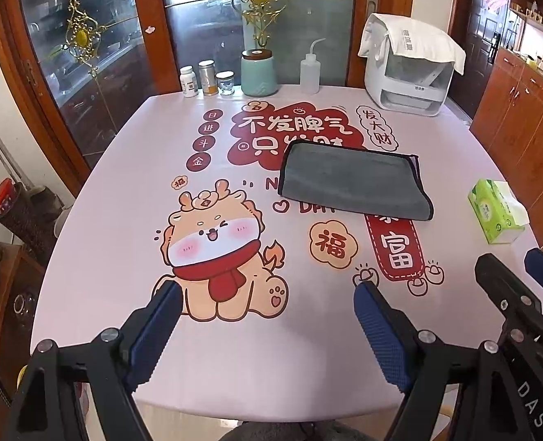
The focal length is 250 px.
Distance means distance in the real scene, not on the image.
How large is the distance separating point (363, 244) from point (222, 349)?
0.28 metres

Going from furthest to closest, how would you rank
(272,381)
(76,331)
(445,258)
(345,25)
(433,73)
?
(345,25) → (433,73) → (445,258) → (76,331) → (272,381)

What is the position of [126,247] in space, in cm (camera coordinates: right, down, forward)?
(-26.5, 5.1, 40.5)

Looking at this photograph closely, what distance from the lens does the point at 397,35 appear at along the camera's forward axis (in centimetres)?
46.2

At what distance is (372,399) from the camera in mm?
258

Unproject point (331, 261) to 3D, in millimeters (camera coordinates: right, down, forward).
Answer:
(95, 64, 386)

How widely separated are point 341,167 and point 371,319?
0.44 metres

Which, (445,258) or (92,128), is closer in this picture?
(445,258)

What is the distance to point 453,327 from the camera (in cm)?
30.2

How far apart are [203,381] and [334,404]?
0.584 ft

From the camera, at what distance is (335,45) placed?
0.68m

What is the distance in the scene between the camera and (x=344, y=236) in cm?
41.2

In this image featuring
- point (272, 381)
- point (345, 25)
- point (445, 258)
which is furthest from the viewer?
point (345, 25)

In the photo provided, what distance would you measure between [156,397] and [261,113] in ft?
2.23

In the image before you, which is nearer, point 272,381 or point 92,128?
point 272,381

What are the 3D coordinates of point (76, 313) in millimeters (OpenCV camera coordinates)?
(-342, 166, 324)

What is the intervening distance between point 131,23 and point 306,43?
2.140 feet

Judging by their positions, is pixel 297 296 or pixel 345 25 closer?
pixel 297 296

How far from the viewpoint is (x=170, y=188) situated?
1.598ft

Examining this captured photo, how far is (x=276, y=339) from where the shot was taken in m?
0.32

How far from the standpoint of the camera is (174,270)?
381 mm

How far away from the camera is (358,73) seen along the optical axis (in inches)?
28.94

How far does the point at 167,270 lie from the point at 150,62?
739 millimetres
